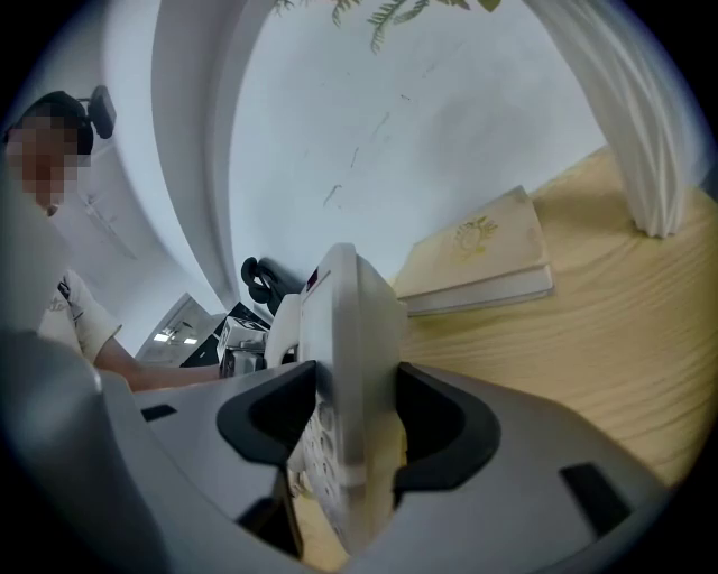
how far behind the spot at x=420, y=333, depth-wise, is the spot at x=275, y=141?
Answer:
65 mm.
What's nearer the camera in this picture, the spot at x=227, y=170 or the spot at x=344, y=404?
Answer:
The spot at x=344, y=404.
The telephone at x=342, y=360 vs the spot at x=447, y=235: is the first one nearer the camera?
Answer:
Yep.
Find out if the spot at x=503, y=298 is farther than 90 mm from the camera
Answer:
Yep.
Check: the spot at x=458, y=234 nearer than 130 mm to camera?
Answer:
Nope.
